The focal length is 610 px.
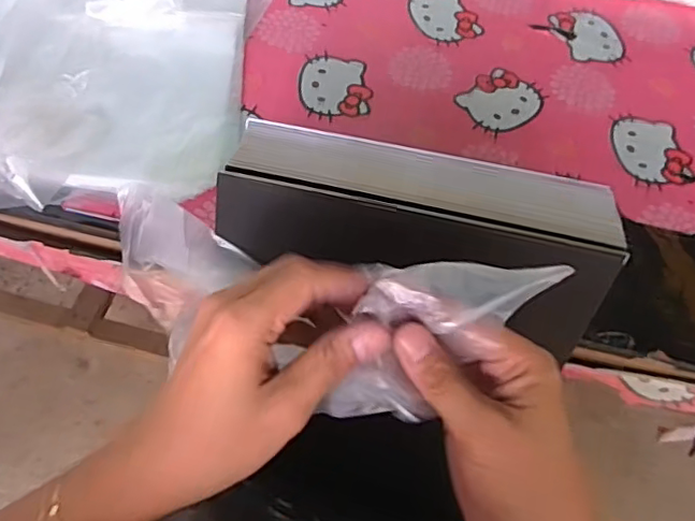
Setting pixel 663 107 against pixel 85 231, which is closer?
pixel 85 231

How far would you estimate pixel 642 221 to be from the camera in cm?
57.8

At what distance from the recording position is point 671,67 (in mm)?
668

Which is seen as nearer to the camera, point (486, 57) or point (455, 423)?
point (455, 423)

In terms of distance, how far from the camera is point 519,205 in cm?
39.8

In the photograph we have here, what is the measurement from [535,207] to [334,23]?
0.372m

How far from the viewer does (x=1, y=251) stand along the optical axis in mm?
595

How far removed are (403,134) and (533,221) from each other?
0.229 metres

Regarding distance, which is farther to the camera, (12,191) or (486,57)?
(486,57)

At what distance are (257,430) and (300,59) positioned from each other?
0.446 meters

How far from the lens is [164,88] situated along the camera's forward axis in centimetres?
58.4

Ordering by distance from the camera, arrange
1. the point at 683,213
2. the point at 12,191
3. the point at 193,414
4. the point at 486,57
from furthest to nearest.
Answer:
the point at 486,57
the point at 683,213
the point at 12,191
the point at 193,414

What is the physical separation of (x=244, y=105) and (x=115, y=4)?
173 millimetres

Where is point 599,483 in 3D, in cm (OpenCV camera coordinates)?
(53.1, 45.8, 140.9)

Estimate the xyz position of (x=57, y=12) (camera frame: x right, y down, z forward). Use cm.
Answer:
(-30.3, -25.9, 59.0)

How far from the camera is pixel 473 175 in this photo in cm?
40.7

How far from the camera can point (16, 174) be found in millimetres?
477

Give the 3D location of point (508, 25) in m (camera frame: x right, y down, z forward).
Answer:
(0.185, -0.272, 0.676)

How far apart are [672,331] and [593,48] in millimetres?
323

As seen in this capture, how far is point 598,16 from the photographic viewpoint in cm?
69.2

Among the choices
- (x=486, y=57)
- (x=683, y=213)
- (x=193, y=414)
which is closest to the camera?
(x=193, y=414)

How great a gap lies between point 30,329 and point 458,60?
115.1cm

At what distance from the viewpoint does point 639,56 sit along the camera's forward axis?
672 mm
